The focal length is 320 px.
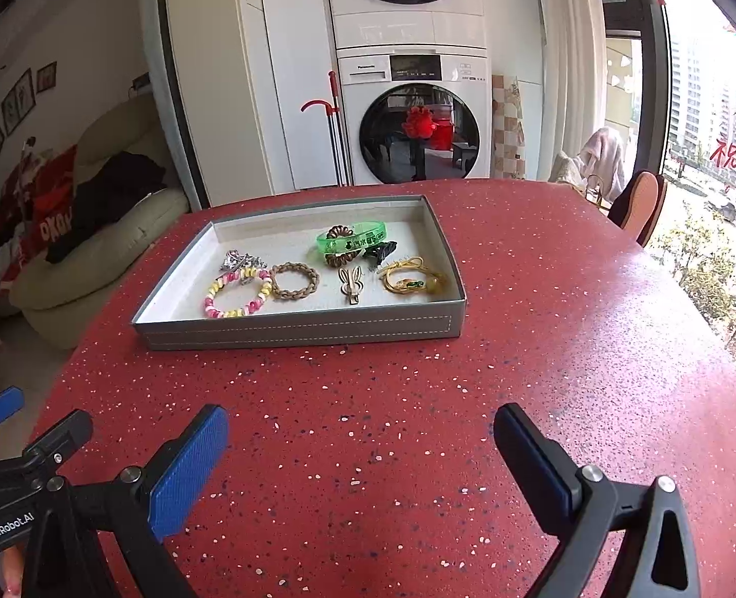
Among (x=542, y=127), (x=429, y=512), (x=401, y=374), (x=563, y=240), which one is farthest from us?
(x=542, y=127)

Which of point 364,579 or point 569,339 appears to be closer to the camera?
point 364,579

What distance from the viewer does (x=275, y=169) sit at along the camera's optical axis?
3.529 ft

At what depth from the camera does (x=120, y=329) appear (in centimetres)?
29.0

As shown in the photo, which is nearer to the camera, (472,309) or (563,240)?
(472,309)

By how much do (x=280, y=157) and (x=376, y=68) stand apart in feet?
1.76

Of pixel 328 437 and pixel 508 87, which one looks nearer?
pixel 328 437

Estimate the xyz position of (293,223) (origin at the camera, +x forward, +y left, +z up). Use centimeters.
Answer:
(39.8, 9.6, 9.9)

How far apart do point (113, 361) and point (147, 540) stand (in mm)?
307

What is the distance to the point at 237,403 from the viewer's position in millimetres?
205

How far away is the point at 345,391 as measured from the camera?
0.685 feet

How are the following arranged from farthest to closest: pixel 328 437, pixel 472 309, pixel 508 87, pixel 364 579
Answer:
1. pixel 508 87
2. pixel 472 309
3. pixel 328 437
4. pixel 364 579

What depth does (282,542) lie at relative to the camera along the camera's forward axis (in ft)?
0.42

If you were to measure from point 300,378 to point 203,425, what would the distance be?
0.435ft

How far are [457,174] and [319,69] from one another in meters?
0.73

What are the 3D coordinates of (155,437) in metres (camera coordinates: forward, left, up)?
(0.181, 0.160, -0.102)

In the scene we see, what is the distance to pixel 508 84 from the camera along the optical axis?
3.369ft

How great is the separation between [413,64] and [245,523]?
1346 millimetres

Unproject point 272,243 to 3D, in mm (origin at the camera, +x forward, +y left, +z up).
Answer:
(382, 120, 72)

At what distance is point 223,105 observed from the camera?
81.8cm

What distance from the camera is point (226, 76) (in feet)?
2.47

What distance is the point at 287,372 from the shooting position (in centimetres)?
22.6

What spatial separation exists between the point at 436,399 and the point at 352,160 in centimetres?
121.4
